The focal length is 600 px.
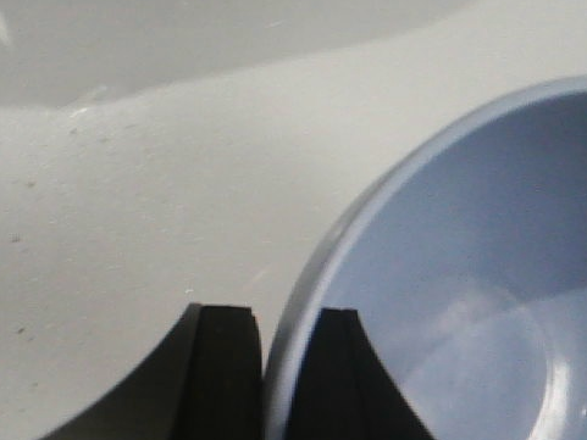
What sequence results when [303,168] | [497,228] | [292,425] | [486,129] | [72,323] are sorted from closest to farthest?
[292,425] → [486,129] → [497,228] → [72,323] → [303,168]

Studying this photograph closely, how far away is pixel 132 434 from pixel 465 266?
0.108m

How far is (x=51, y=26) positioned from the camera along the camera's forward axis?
0.270 metres

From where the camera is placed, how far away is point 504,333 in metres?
0.164

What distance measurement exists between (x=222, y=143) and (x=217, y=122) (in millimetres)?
10

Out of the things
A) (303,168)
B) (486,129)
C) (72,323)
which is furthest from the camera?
(303,168)

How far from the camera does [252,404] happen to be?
0.086 metres

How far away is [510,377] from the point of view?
0.164m

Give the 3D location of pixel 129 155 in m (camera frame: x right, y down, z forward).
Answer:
(-0.073, -0.029, 0.265)

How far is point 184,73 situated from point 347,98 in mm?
77

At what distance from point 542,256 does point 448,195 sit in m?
0.036

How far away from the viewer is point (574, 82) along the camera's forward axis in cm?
30.4

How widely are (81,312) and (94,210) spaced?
0.044 meters

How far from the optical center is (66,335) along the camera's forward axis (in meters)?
0.249

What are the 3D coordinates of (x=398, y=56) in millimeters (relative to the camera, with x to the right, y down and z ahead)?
(51, -80, 293)

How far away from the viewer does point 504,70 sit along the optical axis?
0.301 meters

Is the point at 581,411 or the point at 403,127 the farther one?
the point at 403,127

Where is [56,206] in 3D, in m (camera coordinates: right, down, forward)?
(-0.103, -0.006, 0.257)

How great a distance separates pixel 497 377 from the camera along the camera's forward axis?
163mm

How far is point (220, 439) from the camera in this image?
78 millimetres

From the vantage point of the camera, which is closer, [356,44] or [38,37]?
[38,37]

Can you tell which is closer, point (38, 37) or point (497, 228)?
point (497, 228)

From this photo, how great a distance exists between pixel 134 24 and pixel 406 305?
0.638ft
